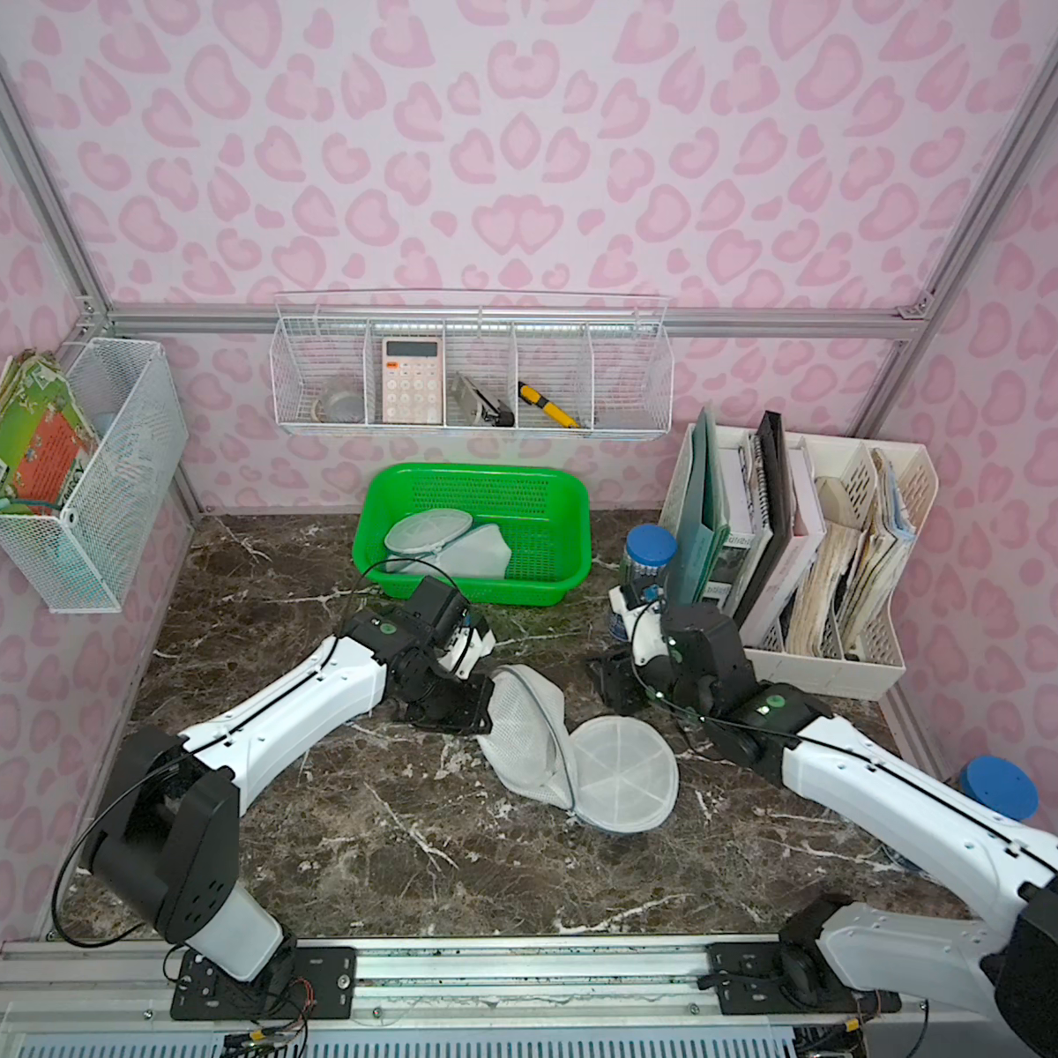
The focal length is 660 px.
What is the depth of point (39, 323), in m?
0.854
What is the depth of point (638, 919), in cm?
79.4
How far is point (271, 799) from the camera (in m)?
0.892
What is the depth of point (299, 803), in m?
0.889
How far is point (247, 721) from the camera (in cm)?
49.7
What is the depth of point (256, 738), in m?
0.488
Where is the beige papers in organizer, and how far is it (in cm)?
(867, 530), 85.2 cm
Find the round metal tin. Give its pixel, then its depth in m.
(344, 406), 0.946 m
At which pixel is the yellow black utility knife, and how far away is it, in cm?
(528, 393), 100.8 cm
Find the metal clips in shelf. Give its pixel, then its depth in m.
(478, 407), 0.909 m
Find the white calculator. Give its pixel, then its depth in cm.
(413, 394), 96.4 cm
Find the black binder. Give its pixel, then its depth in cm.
(773, 450), 86.5 cm
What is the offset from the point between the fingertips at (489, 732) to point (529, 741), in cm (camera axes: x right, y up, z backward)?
5.2, -2.1, -3.2
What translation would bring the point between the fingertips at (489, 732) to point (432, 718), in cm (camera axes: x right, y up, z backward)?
-6.6, 3.8, 8.6
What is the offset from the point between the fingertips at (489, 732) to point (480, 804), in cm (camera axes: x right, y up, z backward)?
-1.1, -11.2, -5.8
